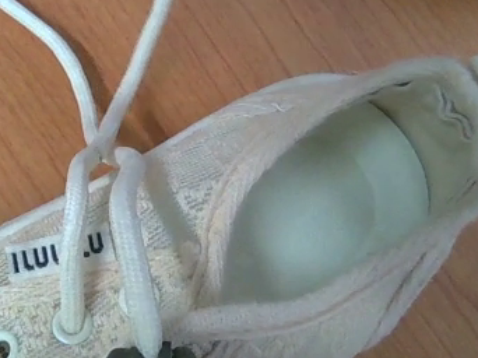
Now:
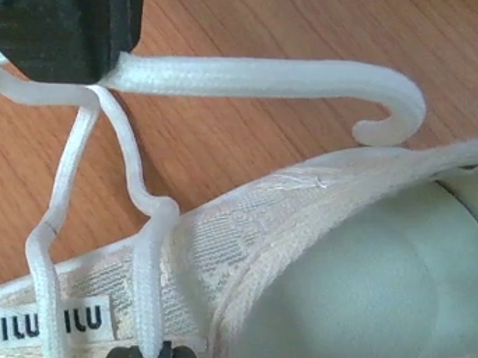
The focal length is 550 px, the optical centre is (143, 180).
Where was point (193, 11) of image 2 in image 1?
[191, 7]
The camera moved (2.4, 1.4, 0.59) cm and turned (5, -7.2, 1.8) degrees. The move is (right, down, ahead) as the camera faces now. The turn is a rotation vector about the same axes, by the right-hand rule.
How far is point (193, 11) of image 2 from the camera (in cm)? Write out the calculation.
In image 1: (191, 7)
Lens distortion: small
Without the rotation = (191, 7) rotated by (-5, 7.2, -1.8) degrees = (255, 53)
Parallax in x = 255 - 193 = 62 px
Pixels from centre = 255 - 143 = 112 px
Depth = (focal length · move right - pixels from centre · move ahead) / parallax = (550 · 2.4 - 112 · 0.59) / 62 = (1320 - 66.08) / 62 = 1253.92 / 62 = 20.2 cm
